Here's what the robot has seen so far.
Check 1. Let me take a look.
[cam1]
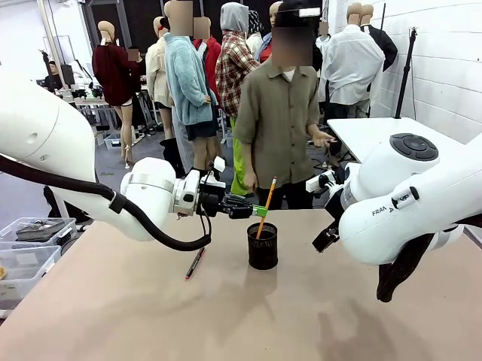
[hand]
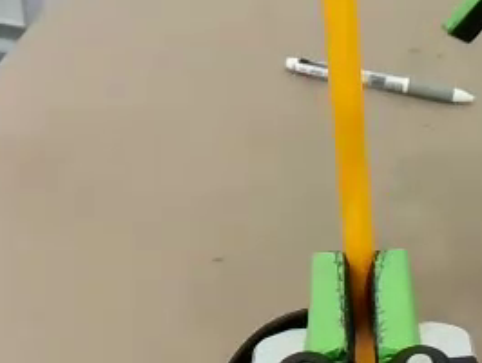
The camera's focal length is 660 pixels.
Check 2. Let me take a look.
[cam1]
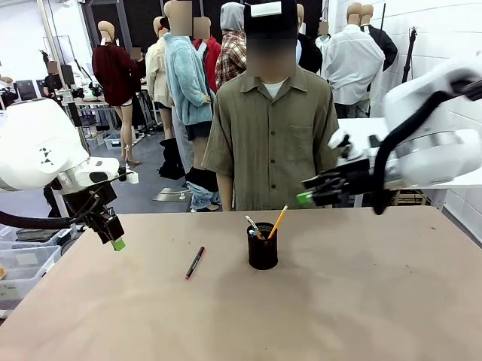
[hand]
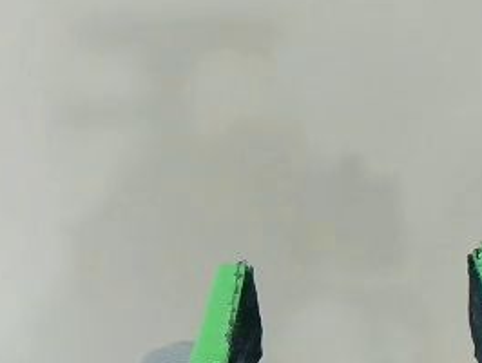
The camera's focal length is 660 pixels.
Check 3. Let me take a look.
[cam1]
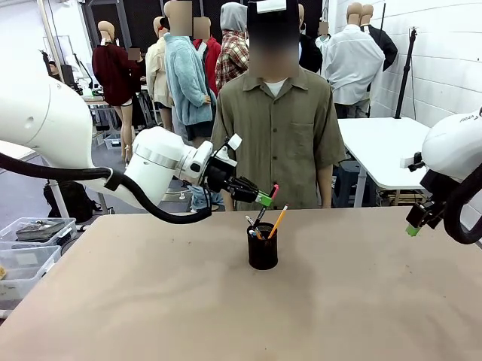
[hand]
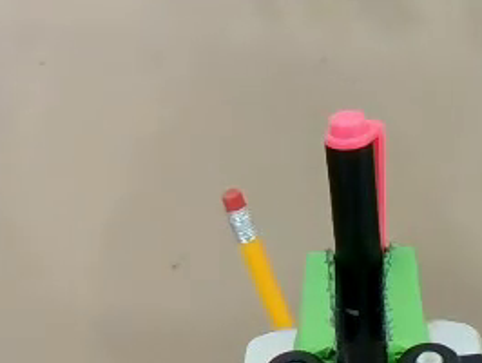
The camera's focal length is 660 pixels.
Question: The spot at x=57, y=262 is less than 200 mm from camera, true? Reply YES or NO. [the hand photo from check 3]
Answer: NO.

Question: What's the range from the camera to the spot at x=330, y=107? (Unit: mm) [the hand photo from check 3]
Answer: About 437 mm.

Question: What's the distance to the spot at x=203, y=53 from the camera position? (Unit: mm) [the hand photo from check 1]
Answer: About 493 mm.

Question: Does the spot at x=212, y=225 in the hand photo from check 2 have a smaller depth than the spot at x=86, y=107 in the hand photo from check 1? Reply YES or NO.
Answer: YES.

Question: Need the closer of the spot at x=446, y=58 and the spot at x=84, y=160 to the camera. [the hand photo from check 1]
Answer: The spot at x=84, y=160.

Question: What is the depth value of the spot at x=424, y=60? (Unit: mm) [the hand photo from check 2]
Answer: About 263 mm.

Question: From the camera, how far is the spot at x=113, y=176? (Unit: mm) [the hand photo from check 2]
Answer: About 295 mm.

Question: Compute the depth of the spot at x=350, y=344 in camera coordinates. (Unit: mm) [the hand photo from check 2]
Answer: About 310 mm.

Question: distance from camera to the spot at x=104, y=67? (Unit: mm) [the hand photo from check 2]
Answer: About 279 mm.

